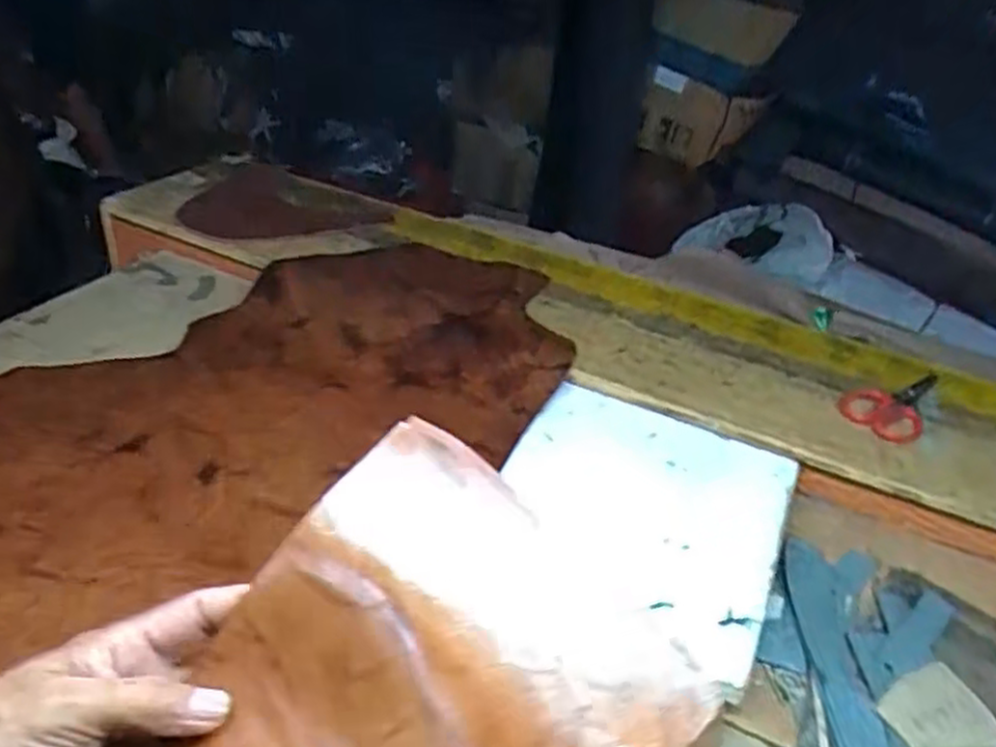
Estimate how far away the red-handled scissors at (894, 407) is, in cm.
92.2
